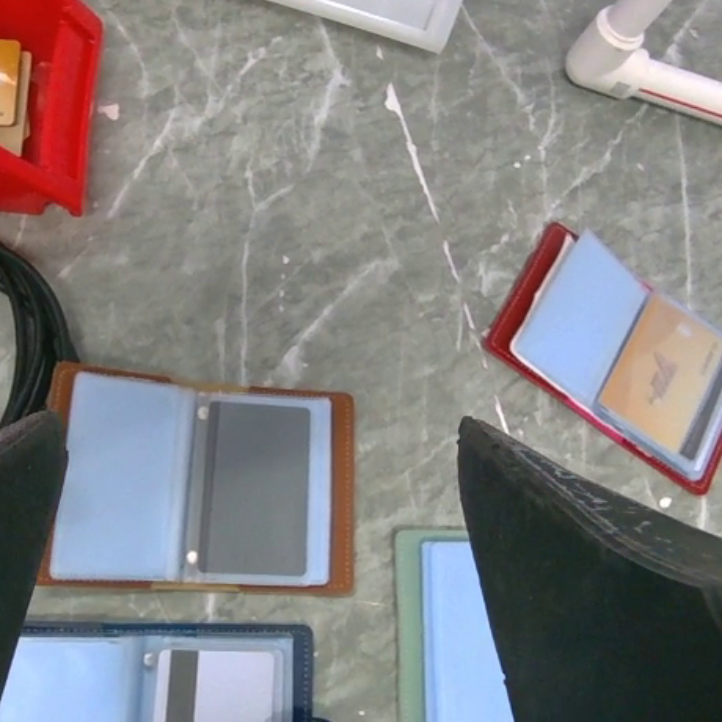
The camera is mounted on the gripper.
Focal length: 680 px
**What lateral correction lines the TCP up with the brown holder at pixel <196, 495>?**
left: 3.9 centimeters

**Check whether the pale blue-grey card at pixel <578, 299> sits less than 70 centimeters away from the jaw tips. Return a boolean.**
true

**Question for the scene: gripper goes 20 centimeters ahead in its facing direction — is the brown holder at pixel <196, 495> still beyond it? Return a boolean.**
false

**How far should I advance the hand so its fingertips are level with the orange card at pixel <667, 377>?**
roughly 16.2 centimeters

